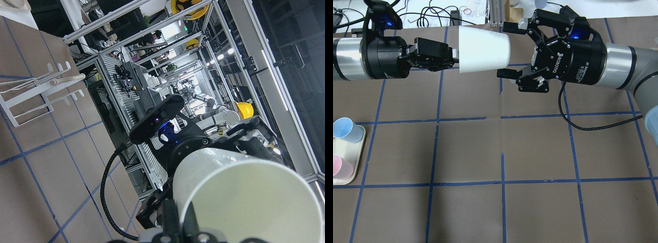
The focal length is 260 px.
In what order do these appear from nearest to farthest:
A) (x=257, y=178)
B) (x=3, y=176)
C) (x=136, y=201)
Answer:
(x=257, y=178) → (x=3, y=176) → (x=136, y=201)

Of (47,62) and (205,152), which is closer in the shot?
(205,152)

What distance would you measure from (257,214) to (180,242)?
0.088 m

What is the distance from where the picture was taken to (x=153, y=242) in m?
0.112

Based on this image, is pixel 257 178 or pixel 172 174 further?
pixel 172 174

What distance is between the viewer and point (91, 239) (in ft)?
2.849

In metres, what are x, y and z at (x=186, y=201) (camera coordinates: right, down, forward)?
(0.013, 0.043, 0.141)

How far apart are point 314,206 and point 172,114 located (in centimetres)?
20.1

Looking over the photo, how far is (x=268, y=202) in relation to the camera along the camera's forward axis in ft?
0.588

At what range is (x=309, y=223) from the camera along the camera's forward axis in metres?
0.156

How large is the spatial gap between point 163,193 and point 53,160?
0.689 m

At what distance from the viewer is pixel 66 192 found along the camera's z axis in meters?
0.845

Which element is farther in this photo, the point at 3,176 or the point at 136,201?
the point at 136,201

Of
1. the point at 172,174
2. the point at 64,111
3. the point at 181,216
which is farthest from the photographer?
the point at 64,111

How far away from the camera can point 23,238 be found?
0.605 m

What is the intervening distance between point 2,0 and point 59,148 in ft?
2.069

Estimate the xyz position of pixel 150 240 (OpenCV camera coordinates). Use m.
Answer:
(-0.005, 0.052, 0.115)

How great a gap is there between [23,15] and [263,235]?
129.0 cm

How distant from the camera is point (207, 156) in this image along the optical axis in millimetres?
183

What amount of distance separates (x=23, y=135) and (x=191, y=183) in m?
0.733

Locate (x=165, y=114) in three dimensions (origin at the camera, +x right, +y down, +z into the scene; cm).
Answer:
(0.4, -0.9, 33.1)

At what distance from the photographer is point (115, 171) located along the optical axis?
4.278 ft

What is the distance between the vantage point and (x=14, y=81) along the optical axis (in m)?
0.798
